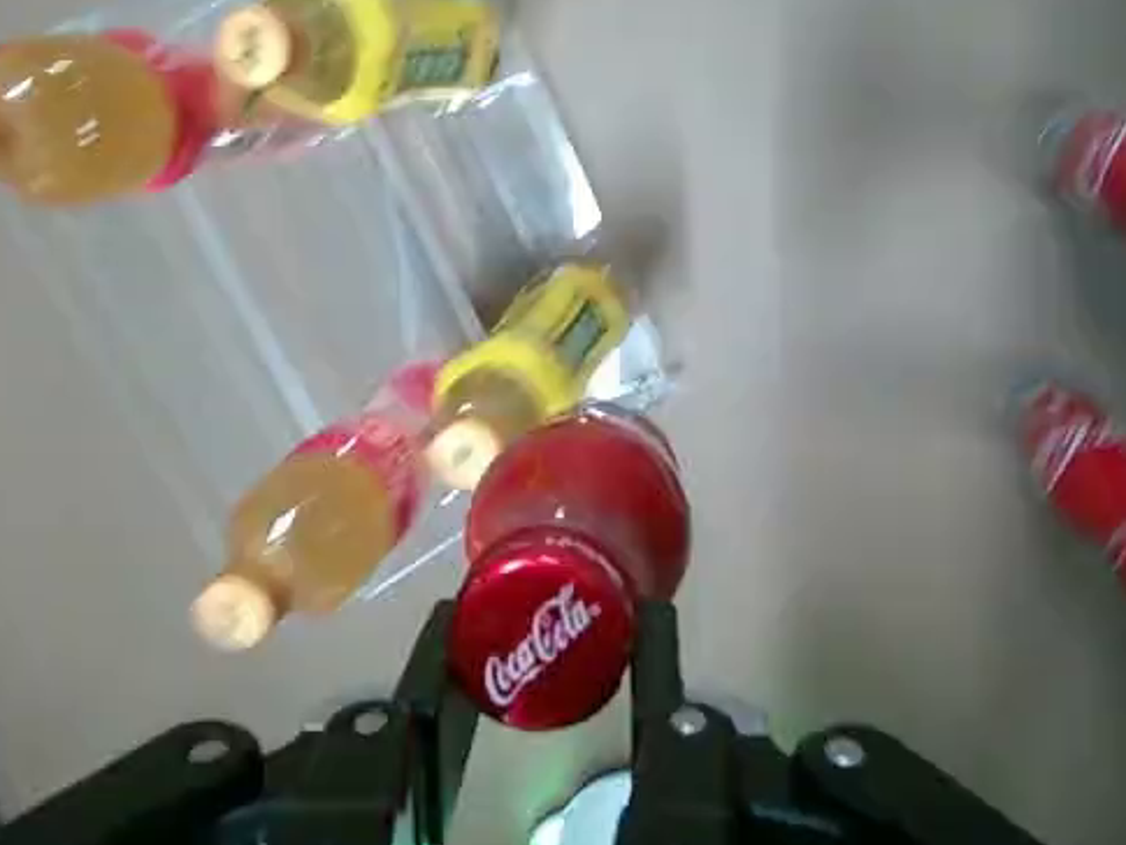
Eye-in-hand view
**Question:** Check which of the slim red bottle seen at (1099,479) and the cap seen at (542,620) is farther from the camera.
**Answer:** slim red bottle

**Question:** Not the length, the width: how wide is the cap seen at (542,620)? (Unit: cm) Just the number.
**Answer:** 2.8

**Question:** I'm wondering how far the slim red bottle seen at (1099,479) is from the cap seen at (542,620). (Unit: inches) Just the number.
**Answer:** 15.1

